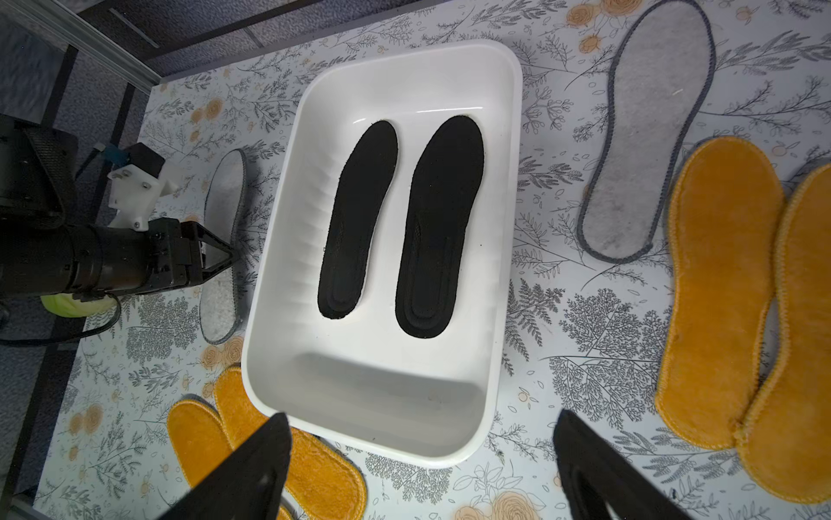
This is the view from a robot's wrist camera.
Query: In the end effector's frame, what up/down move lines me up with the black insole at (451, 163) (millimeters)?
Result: Move the gripper 34 millimeters up.
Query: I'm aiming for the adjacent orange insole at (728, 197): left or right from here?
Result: Right.
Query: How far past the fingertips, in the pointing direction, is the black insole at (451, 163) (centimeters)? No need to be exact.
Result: Around 28 centimeters forward.
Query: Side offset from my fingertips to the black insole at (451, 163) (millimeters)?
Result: 35 millimeters right, roughly.
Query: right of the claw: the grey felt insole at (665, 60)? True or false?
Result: True.
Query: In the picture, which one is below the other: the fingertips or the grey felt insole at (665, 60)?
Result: In the picture, the fingertips are below the grey felt insole at (665, 60).
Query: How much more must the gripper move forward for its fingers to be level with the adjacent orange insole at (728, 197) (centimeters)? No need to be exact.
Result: About 18 centimeters along the axis.
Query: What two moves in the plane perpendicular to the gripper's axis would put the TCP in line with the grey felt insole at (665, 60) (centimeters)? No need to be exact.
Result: Shift 24 centimeters right and 13 centimeters up.
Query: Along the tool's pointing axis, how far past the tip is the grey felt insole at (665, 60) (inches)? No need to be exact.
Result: Something like 11 inches.
